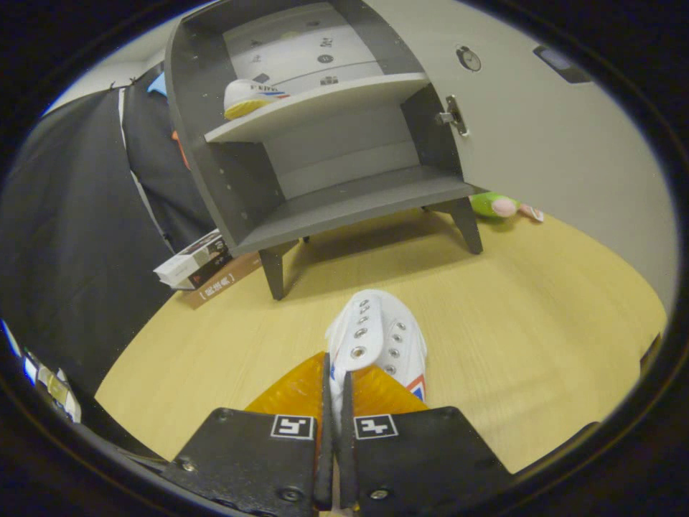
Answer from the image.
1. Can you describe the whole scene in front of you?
A small grey cabinet with short legs and an open door stands on a light wooden surface, with a white shoe on its shelf. Another white shoe is in front of the cabinet, near my gripper. Boxes lie to the left, a green and pink object is to the right, and black fabric hangs on the left side.
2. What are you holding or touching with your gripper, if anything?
My gripper appears to be gripping a white shoe.
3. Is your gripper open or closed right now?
My gripper is nearly closed, with only a narrow gap between its fingers.
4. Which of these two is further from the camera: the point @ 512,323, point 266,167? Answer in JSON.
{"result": "point 266,167"}
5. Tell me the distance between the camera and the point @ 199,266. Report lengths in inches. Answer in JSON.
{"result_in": 15.6}
